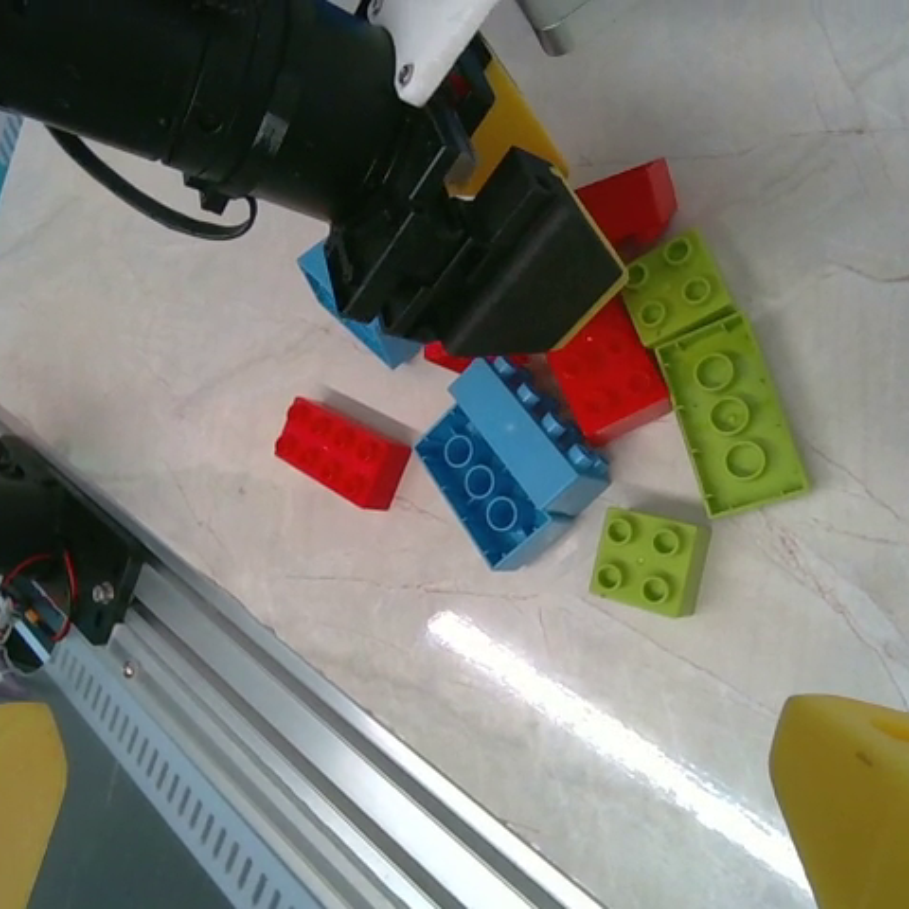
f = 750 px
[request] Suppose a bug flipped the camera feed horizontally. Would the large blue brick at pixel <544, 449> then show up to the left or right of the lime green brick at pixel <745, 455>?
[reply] Right.
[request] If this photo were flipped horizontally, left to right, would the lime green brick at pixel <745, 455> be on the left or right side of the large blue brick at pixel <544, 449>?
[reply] Left.
